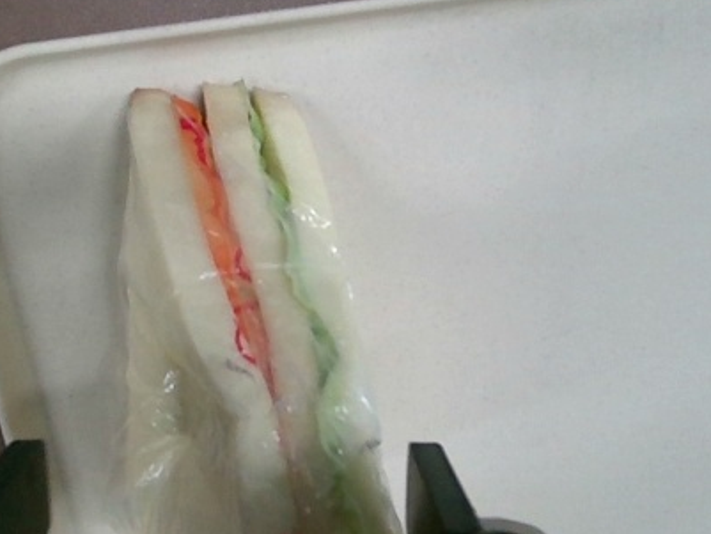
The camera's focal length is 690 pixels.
Find the difference in distance from the camera, the cream tray at 598,247 versus the sandwich at 243,336. Measure in inches.
around 3.9 in

So is the spot at pixel 77,518 further from the camera than 4 in, would you say? (yes/no)
yes

Camera-to-spot at pixel 630,460 range? Measure in inches.
around 11.6 in

Distance of the spot at pixel 704,235 from the lens? Measure in inches.
around 10.7 in

Can you tell how far the spot at pixel 55,288 is from the camera? Measure in inches.
around 8.1 in

